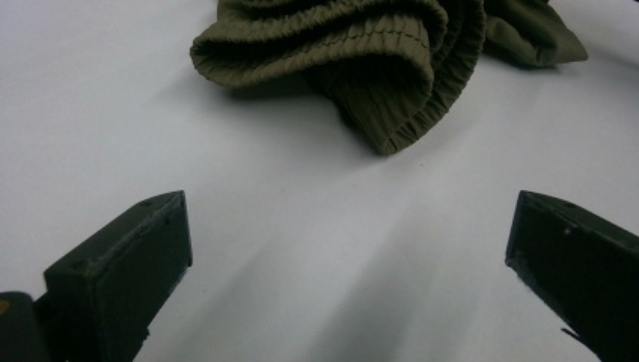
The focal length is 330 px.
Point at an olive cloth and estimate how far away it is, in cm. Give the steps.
Location: (379, 73)
Opposite edges: (204, 76), (469, 76)
Size in the image = 469 − 204 = 265 px
True size ≈ 12.4 cm
Distance = focal length × true size ÷ size in the image = 330 × 12.4 ÷ 265 = 15.4 cm
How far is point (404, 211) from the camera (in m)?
0.15
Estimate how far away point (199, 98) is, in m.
0.17
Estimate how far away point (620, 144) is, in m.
0.21
